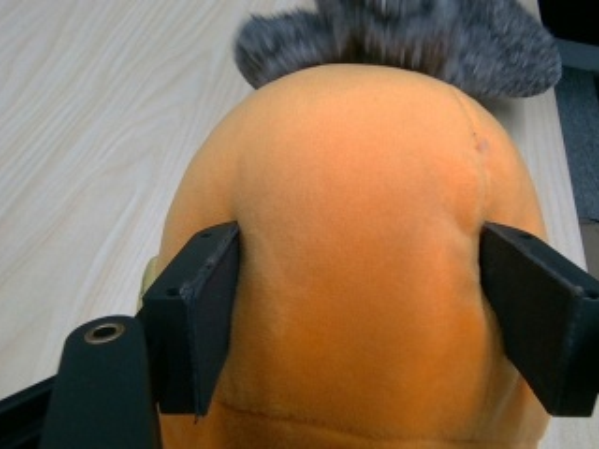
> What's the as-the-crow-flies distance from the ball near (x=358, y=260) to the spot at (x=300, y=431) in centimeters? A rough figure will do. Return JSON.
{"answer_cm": 4}
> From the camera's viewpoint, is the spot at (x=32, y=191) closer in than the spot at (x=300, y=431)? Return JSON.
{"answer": false}
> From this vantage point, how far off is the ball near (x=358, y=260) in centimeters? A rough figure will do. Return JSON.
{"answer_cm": 8}
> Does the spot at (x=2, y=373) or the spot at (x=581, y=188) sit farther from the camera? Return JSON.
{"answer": "spot at (x=581, y=188)"}
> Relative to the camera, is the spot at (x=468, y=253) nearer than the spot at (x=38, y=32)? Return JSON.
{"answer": true}
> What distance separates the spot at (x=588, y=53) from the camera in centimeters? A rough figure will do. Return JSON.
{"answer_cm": 122}
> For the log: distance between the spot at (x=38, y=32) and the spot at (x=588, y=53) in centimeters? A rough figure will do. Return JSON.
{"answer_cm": 149}
